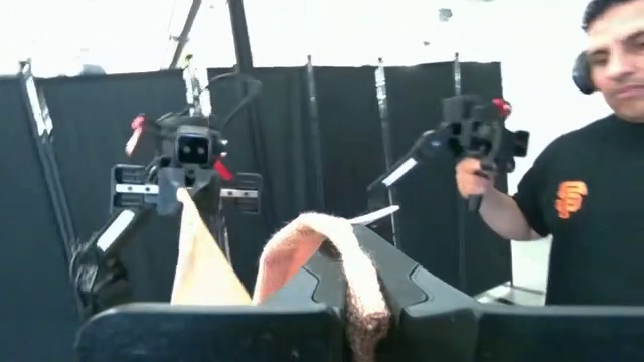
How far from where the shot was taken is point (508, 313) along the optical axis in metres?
0.035

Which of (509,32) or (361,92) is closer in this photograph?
(361,92)

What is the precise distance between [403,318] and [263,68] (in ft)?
4.919

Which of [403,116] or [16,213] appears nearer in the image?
[16,213]

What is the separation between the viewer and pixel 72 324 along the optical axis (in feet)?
3.752

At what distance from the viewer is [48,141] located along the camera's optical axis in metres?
1.106

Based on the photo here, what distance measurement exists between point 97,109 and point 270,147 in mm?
655

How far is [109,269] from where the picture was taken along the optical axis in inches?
22.04

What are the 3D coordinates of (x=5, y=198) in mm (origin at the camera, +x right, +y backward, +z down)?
(-1060, -1072, 48)

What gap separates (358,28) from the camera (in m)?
3.143

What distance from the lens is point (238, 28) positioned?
64.4cm

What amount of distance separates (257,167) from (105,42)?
2382 millimetres

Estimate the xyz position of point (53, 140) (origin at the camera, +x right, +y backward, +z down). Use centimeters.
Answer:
(-93.5, -111.2, -15.2)

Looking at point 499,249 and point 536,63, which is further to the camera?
point 536,63

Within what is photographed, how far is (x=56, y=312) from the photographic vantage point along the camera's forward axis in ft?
3.684

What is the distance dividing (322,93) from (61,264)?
124.8cm

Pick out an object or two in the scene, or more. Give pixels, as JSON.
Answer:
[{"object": "person", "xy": [583, 172]}]

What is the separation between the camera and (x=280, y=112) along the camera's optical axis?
1.475 meters
